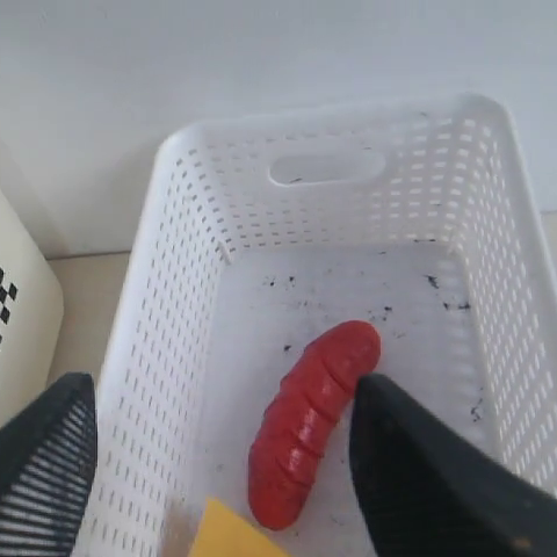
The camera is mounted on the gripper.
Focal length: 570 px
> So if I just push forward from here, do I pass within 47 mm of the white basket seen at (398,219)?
No
